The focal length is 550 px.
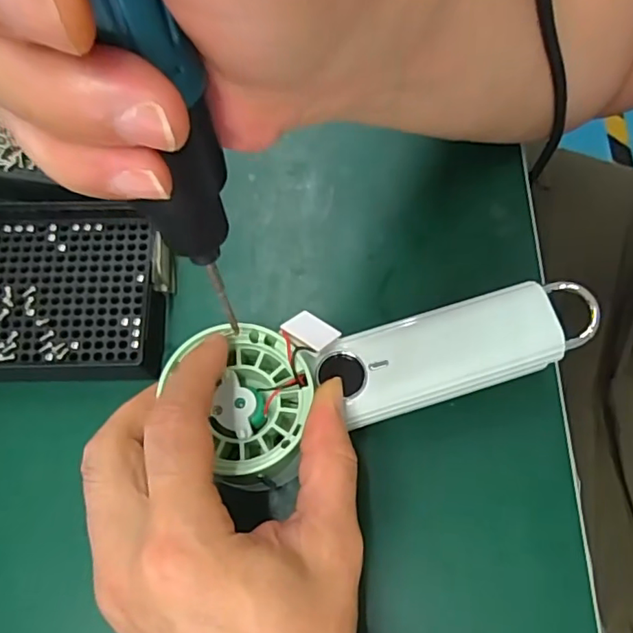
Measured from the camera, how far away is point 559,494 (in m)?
0.248

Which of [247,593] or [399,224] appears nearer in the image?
[247,593]

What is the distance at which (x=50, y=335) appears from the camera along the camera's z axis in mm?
284

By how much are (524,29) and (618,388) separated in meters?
0.268

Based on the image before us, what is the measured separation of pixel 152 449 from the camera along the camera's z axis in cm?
17.5

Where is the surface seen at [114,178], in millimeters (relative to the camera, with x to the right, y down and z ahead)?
(-44, -29, 132)

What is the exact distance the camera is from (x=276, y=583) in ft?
0.522

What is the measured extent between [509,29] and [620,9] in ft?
0.286

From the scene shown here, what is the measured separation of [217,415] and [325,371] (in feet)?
0.162

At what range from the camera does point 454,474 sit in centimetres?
25.9

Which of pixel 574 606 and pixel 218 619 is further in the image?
pixel 574 606

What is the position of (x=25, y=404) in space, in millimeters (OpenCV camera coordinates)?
(-148, 47, 285)

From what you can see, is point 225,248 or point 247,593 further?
point 225,248

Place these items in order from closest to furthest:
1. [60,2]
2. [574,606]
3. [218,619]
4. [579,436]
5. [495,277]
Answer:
[60,2], [218,619], [574,606], [495,277], [579,436]

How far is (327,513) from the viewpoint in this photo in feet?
0.605

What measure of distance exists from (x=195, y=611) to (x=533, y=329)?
0.585 ft

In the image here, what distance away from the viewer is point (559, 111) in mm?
276

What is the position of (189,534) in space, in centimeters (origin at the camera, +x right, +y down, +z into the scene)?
(-3.8, 6.6, 15.8)

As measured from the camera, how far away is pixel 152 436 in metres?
0.178

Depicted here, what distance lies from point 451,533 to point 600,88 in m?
0.236

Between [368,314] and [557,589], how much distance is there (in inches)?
6.47

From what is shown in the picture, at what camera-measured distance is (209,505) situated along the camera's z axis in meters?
0.167

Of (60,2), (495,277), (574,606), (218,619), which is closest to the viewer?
(60,2)
